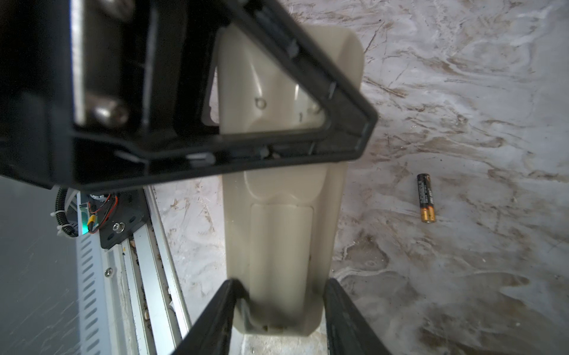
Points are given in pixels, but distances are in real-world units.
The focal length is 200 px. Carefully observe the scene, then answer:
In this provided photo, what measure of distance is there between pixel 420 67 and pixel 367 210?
0.187 meters

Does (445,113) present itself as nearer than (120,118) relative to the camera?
No

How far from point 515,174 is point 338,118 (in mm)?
228

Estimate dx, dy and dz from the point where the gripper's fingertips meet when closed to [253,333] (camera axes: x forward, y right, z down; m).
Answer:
(0.004, -0.012, 0.023)

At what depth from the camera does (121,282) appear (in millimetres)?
243

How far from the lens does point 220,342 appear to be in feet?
0.244

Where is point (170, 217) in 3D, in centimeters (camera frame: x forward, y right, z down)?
(26.3, -14.3, 5.3)

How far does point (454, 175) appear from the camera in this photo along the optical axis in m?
0.191

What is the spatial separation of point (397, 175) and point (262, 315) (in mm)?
183

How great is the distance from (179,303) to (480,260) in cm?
28.4

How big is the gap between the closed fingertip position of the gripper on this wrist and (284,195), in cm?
4.8

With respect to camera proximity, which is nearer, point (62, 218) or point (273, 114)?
point (273, 114)

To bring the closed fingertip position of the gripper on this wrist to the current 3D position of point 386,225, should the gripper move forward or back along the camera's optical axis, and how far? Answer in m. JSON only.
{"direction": "forward", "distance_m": 0.096}

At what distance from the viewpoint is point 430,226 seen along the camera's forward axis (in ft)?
0.592

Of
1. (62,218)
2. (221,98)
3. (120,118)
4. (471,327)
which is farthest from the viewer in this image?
(62,218)

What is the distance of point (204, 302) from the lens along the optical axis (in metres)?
0.208

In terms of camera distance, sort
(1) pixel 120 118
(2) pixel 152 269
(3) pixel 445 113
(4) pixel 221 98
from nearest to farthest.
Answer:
(1) pixel 120 118
(4) pixel 221 98
(3) pixel 445 113
(2) pixel 152 269

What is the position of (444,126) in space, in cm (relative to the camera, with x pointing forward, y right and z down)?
(21.3, 17.5, -4.9)

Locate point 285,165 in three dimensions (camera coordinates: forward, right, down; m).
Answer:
(0.061, 0.002, -0.003)

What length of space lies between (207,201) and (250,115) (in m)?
0.218

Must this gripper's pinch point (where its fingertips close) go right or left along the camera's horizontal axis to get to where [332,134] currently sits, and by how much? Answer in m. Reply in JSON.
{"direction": "right", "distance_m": 0.017}

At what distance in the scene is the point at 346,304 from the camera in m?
0.075

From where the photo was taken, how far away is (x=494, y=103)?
20.8cm

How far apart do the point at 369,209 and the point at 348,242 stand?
3.8 centimetres

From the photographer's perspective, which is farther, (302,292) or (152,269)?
(152,269)

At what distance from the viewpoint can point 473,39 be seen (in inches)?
9.65

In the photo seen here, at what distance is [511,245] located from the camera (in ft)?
0.526
